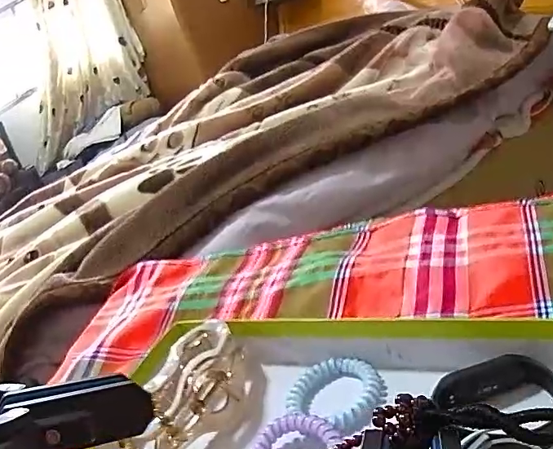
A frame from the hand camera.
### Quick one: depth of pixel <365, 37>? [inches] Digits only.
45.7

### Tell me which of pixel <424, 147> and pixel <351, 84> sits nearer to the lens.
pixel <424, 147>

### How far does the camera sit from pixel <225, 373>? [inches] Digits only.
11.1

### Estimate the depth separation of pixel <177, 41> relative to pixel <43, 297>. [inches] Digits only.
59.6

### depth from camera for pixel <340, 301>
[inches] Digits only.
13.1

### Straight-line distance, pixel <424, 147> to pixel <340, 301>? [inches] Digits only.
16.8

